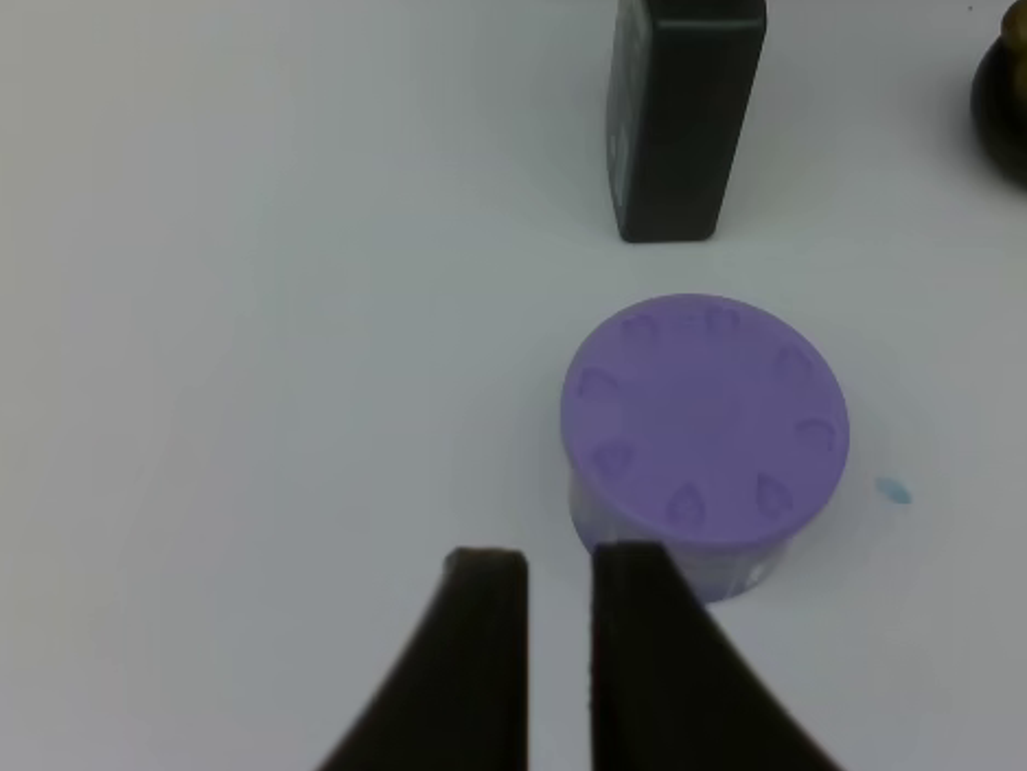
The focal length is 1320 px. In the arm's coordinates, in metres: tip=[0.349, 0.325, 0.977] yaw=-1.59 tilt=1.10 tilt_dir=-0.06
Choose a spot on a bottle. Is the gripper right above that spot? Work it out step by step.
Bottle: pixel (693, 84)
Going straight down, the gripper lands: below the image
Offset right in the image ≈ 0.058 m
Offset up in the image ≈ 0.230 m
Image right, in the arm's axes = (cos(yaw), sin(yaw)) = (cos(-1.59), sin(-1.59)) = (-0.019, -1.000)
Image up, in the arm's axes = (-sin(yaw), cos(yaw)) = (1.000, -0.019)
Move = offset right · image right + offset up · image up = 0.058 · (-0.019, -1.000) + 0.230 · (1.000, -0.019) = (0.229, -0.062) m
Goal = tip + move = (0.349, 0.325) + (0.229, -0.062) = (0.578, 0.263) m
Distance to move = √(0.229² + (-0.062)²) = 0.237 m
Lined up (within 0.02 m)? 0.237 ≥ 0.02, so no
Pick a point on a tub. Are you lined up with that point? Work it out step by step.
Tub: pixel (708, 432)
Going straight down, the gripper lands: below the image
Offset right in the image ≈ 0.059 m
Offset up in the image ≈ 0.133 m
Image right, in the arm's axes = (cos(yaw), sin(yaw)) = (cos(-1.59), sin(-1.59)) = (-0.019, -1.000)
Image up, in the arm's axes = (-sin(yaw), cos(yaw)) = (1.000, -0.019)
Move = offset right · image right + offset up · image up = 0.059 · (-0.019, -1.000) + 0.133 · (1.000, -0.019) = (0.132, -0.062) m
Goal = tip + move = (0.349, 0.325) + (0.132, -0.062) = (0.481, 0.263) m
Distance to move = √(0.132² + (-0.062)²) = 0.146 m
Lined up (within 0.02 m)? 0.146 ≥ 0.02, so no
